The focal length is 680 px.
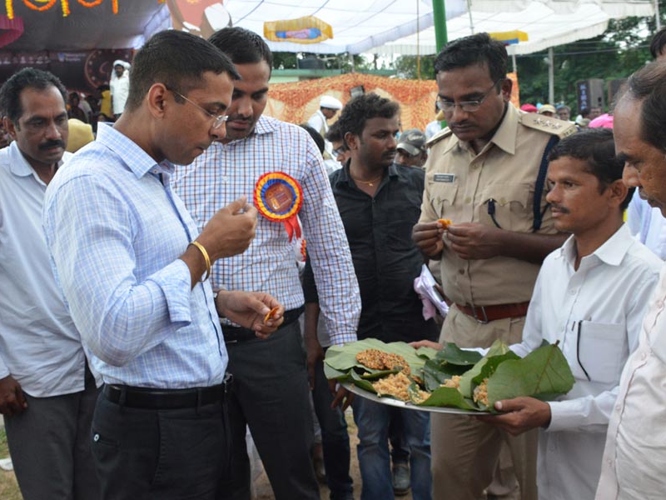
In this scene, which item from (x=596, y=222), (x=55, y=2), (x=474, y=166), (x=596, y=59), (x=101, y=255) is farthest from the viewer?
(x=596, y=59)

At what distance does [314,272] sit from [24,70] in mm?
1729

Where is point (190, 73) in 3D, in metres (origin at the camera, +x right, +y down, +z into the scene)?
(-0.42, -0.52, 2.00)

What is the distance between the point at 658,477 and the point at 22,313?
2533mm

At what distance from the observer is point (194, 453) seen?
212 cm

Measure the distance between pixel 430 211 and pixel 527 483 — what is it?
1.34 m

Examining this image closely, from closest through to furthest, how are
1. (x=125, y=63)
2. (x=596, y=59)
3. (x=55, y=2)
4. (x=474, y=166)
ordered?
(x=474, y=166) → (x=55, y=2) → (x=125, y=63) → (x=596, y=59)

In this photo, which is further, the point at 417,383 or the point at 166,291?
the point at 417,383

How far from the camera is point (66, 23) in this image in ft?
45.2

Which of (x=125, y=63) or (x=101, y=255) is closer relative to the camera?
(x=101, y=255)

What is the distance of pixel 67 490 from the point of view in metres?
3.02

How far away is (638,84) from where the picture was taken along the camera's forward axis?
1.71 metres

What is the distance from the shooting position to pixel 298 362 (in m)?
2.83

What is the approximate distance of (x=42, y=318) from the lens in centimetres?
298

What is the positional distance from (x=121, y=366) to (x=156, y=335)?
0.13 m

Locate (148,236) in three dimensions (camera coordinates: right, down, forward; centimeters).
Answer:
(-53, -4, 196)

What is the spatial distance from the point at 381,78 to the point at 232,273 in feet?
44.7

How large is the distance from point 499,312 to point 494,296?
8 cm

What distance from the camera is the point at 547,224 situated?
116 inches

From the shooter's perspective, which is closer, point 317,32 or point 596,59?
point 317,32

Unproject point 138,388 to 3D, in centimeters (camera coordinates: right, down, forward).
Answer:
(-58, 42, 204)

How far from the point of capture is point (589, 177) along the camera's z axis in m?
2.45

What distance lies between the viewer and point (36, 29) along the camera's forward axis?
13888 mm
